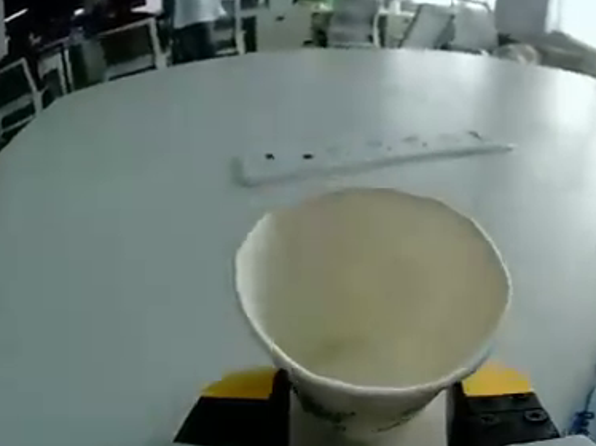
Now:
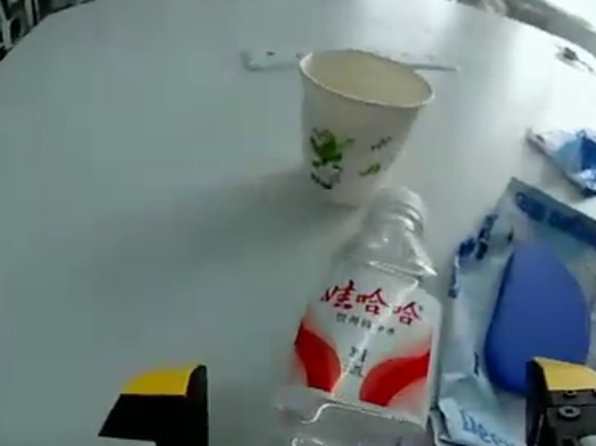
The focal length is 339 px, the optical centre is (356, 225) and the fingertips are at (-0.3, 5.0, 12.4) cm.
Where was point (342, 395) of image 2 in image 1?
out of view
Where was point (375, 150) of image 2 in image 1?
[394, 418]
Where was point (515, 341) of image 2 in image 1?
out of view
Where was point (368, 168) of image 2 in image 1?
[389, 425]
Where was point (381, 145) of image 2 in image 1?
[403, 415]
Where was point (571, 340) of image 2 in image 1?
out of view
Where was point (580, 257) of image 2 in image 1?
out of view
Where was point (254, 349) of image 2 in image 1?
out of view
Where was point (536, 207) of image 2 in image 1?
out of view
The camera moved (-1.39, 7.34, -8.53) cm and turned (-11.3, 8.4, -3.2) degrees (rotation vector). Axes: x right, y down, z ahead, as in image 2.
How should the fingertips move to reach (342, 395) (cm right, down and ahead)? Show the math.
Match in image 1: out of view, so can't triangulate
Depth by eye ≈ 9.1 cm
Right of the camera ≈ -0.4 cm
Down from the camera ≈ 5.0 cm
From the fingertips = (right, down, depth) - fingertips = (-0.4, 5.0, 9.1) - (-0.3, 5.0, 12.4) = (-0.1, 0.0, -3.3) cm
Would closing now pinch that exact spot? maybe
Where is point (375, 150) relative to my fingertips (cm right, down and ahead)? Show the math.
Match in image 1: (394, 418)
Lens distortion: large, but it has little effect on this depth
With the camera's turn undone = (394, 418) rotated by (11.3, -8.4, 3.2) degrees = (335, 337)
Disparity in y = 337 - 150 = 187 px
Pixels from centre = 337 - 225 = 112 px
Depth = (focal length · move down - pixels from centre · move ahead) / disparity = (339 · 7.34 - 112 · (-8.53)) / 187 = (2488.26 - (-955.36)) / 187 = 3443.62 / 187 = 18.4 cm
Right of the camera = (x - centre x) · depth / focal length = (375 - 356) · 18.4 / 339 = 1.0 cm
Down from the camera = (y - centre y) · depth / focal length = (150 - 225) · 18.4 / 339 = -4.1 cm
From the fingertips = (right, down, depth) - fingertips = (1.0, -4.1, 18.4) - (-0.3, 5.0, 12.4) = (1.3, -9.1, 6.0) cm
Would closing now pinch that exact spot? no
